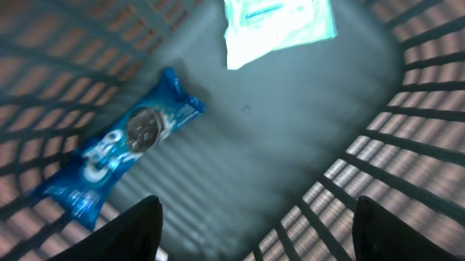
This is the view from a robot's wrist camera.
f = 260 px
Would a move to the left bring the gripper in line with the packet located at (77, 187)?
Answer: yep
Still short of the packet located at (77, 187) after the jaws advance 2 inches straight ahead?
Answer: yep
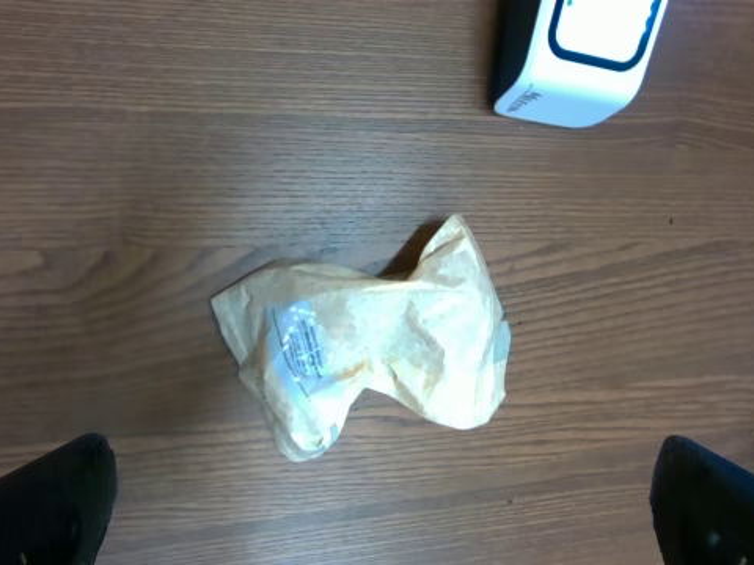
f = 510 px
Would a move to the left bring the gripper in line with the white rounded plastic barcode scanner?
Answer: nope
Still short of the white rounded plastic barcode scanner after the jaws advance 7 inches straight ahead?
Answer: yep
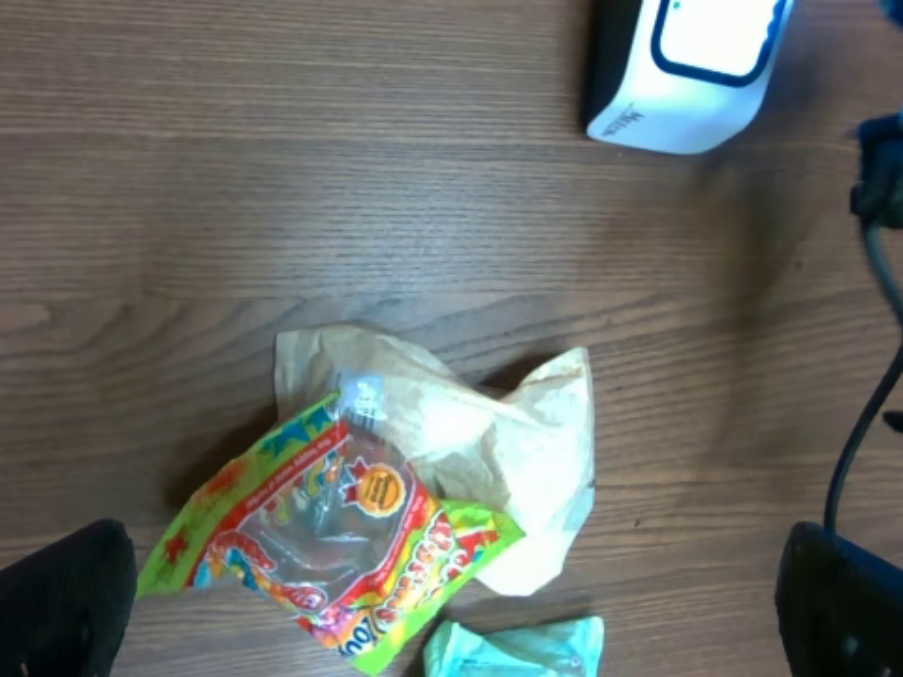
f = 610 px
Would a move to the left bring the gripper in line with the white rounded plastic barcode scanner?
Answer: nope
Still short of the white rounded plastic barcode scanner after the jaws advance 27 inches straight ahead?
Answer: nope
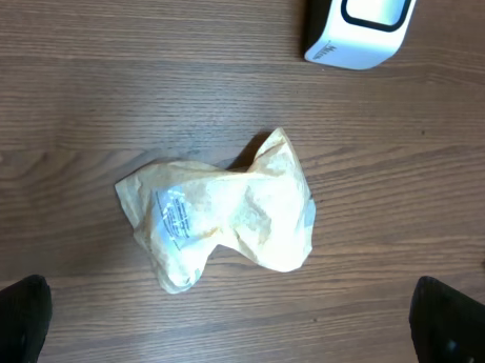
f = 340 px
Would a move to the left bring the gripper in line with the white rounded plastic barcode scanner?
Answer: nope
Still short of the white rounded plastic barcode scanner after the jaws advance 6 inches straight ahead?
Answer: yep
